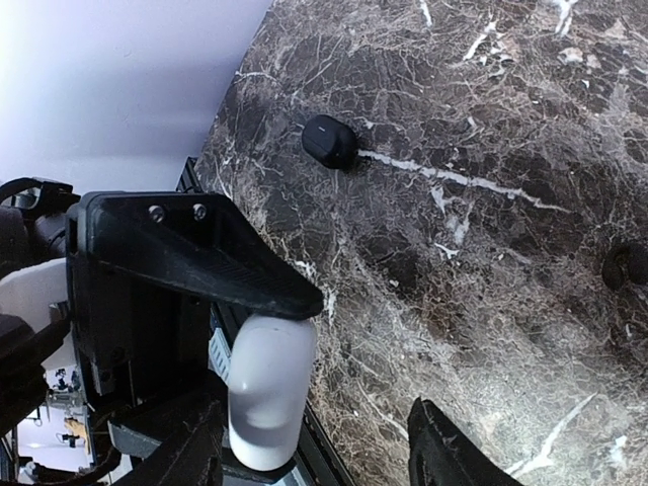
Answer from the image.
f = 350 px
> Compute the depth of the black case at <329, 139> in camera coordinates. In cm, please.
That's 27.8 centimeters.
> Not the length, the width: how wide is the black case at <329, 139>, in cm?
Close to 3.9 centimeters.
